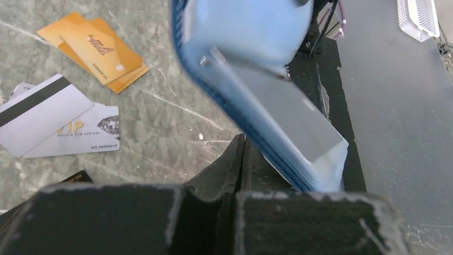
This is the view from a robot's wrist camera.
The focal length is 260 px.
Query: open gripper how much for the orange-gold card at 110,59? Reply in plain English.
Result: The real width of the orange-gold card at 110,59 is roughly 5.7 centimetres.
Query: Give me the longest visible dimension of the orange-gold card at 110,59. Reply in plain English.
Result: Measured end to end, the orange-gold card at 110,59 is approximately 8.7 centimetres.
Query: Depth to the orange-gold card at 110,59, please. Reply in plain English.
Result: Looking through the camera, the orange-gold card at 110,59 is about 32.7 centimetres away.
